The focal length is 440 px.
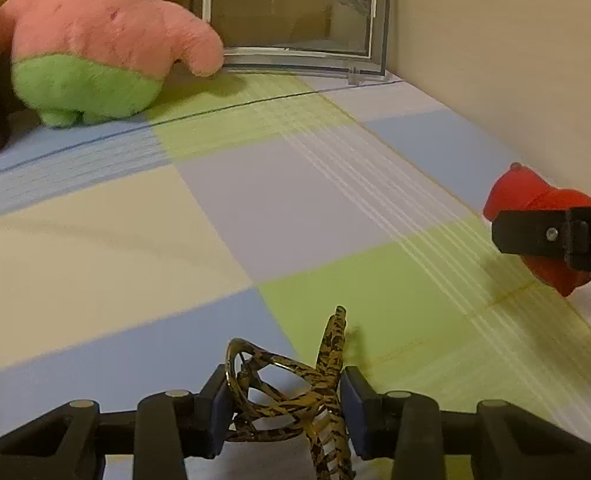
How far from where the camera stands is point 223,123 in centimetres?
38.3

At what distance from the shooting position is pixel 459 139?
389mm

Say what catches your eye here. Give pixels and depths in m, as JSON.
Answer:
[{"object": "red toy", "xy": [520, 190], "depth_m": 0.188}, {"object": "pink plush star", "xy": [97, 26], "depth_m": 0.306}]

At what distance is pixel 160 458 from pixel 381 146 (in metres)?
0.34

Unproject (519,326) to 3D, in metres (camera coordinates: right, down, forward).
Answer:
(0.134, 0.050, 0.235)

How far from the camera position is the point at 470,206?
12.40 inches

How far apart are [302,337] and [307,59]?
345mm

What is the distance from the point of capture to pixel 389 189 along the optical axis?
323mm

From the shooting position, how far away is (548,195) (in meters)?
0.18

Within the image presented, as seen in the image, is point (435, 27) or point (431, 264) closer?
point (431, 264)

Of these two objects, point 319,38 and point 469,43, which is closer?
point 469,43

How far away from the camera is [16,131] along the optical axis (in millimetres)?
378

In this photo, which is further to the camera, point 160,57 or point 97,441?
point 160,57

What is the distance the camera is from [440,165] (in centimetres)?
35.3

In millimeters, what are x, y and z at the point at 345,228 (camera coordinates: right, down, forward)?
(33, -8, 288)

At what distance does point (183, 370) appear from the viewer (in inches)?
8.12

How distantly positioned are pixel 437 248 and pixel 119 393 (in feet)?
0.69

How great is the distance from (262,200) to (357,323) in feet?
0.38
